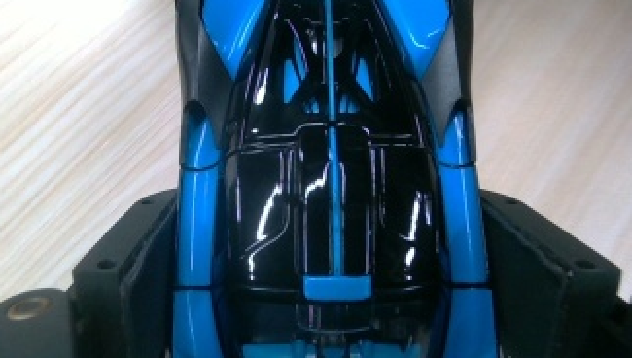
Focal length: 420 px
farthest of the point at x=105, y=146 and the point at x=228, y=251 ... point at x=105, y=146
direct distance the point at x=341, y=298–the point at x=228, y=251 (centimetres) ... 2
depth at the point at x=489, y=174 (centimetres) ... 18
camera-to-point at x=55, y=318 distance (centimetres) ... 6
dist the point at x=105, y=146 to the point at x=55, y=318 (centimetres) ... 12
